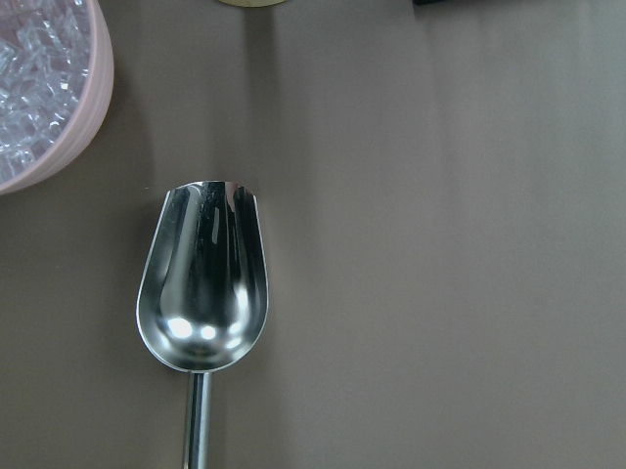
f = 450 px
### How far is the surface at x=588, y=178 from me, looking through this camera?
about 37.7 cm

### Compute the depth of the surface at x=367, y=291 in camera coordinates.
about 38.0 cm

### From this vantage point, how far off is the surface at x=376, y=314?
about 38.0 cm

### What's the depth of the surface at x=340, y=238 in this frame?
about 38.0 cm

